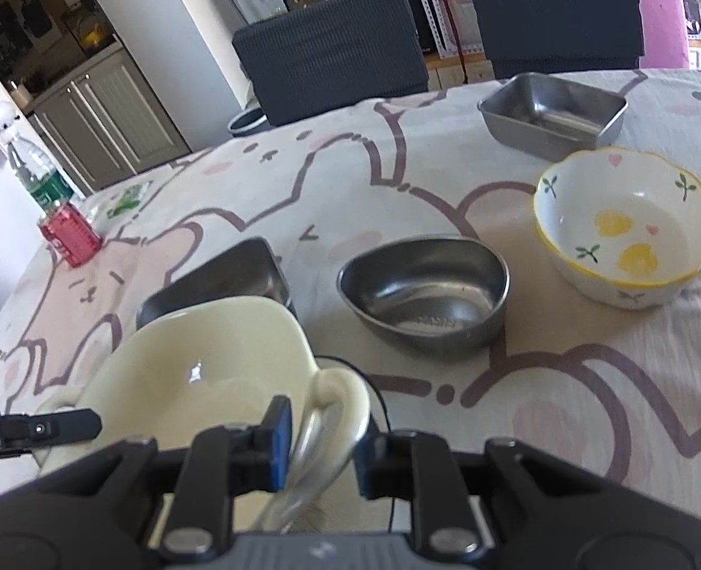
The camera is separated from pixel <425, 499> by 6.7 cm.
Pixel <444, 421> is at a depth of 26.3 cm.
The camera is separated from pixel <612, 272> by 28.1 cm.
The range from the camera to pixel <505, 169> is 40.2 cm.
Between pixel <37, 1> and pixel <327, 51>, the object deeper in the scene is pixel <37, 1>.
